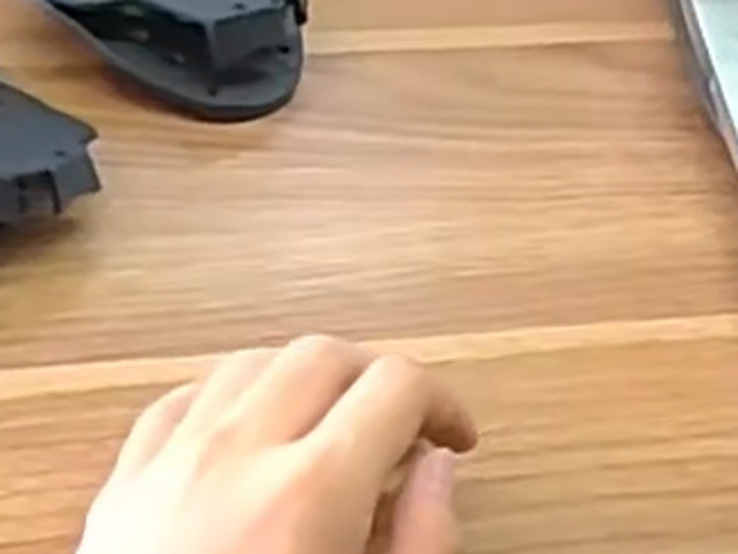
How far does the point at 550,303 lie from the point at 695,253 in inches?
2.24

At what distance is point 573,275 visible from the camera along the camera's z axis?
1.548 feet

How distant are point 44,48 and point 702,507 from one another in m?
0.286

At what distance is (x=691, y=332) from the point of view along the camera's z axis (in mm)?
455

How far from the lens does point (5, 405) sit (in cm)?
40.8

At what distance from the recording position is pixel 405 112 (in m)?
0.535

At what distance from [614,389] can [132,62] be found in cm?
21.4

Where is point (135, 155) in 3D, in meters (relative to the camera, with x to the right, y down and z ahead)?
(-0.081, -0.042, 0.500)

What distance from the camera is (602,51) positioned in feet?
1.861

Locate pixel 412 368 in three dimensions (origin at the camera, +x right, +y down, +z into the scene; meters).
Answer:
(0.010, 0.022, 0.350)

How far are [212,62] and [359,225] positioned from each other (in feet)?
0.270

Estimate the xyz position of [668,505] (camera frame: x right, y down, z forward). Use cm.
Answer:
(8.4, 6.4, 40.5)

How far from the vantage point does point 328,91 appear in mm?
536

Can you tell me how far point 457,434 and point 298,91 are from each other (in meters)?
0.203

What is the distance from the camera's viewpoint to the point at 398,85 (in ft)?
1.786

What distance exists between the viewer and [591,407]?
426 mm

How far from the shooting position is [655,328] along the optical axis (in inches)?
17.95
